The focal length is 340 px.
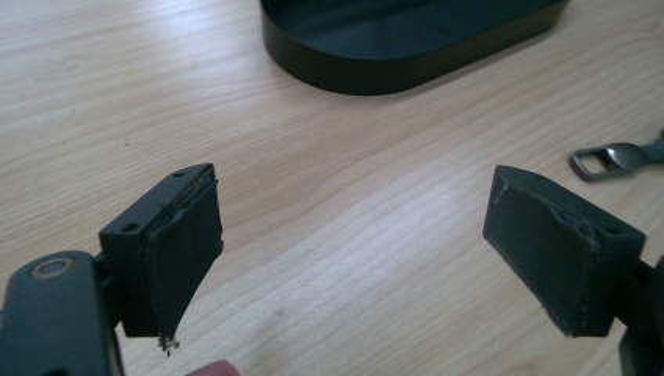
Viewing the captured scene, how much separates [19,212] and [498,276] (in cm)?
24.7

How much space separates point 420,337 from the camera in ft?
0.496

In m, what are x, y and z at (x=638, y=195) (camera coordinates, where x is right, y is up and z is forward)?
(0.183, -0.004, 0.201)

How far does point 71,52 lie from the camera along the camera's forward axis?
0.247 metres

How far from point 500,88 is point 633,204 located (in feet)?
0.365

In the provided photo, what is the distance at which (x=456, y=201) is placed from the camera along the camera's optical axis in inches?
7.58

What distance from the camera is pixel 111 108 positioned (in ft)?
0.716

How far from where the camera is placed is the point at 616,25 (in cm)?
30.8

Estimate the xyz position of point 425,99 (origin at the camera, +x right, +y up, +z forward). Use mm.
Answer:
(65, 62, 238)

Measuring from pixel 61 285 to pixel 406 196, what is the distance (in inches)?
6.30

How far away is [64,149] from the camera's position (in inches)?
7.80

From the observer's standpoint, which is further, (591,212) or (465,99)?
(465,99)

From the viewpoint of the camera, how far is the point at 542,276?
3.29 inches

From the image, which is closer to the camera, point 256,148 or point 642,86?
point 256,148

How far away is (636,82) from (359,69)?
22.3 centimetres

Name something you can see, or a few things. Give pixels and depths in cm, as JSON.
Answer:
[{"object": "clip", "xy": [605, 157], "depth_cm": 21.1}]

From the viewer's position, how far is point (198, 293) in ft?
0.514

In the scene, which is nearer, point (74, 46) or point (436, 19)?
point (74, 46)
